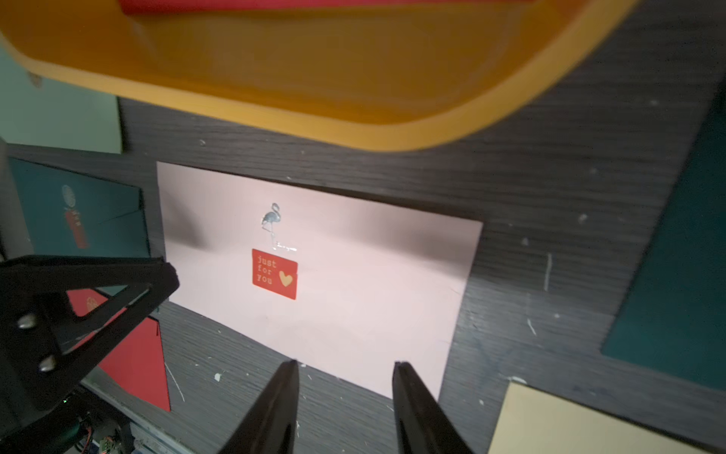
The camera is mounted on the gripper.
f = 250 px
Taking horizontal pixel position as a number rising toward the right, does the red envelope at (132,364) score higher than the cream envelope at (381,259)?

no

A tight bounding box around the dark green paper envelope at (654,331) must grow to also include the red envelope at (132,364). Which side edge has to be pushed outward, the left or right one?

left

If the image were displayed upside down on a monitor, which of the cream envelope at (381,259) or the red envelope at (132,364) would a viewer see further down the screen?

the cream envelope

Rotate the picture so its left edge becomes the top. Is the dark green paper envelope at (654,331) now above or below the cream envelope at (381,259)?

below

